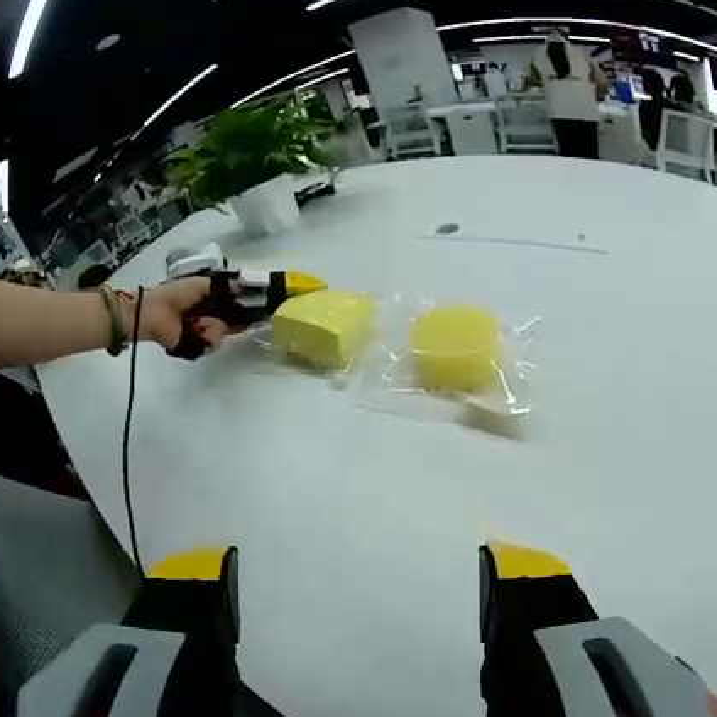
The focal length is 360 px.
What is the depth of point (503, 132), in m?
2.167
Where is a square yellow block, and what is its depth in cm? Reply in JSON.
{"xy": [325, 323], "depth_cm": 34.3}
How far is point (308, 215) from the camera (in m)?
0.813
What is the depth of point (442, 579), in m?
0.196
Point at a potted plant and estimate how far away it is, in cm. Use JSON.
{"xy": [259, 163], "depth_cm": 63.3}
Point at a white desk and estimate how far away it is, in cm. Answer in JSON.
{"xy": [660, 399], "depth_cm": 21.6}
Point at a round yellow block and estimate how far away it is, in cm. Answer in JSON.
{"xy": [457, 345], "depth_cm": 27.9}
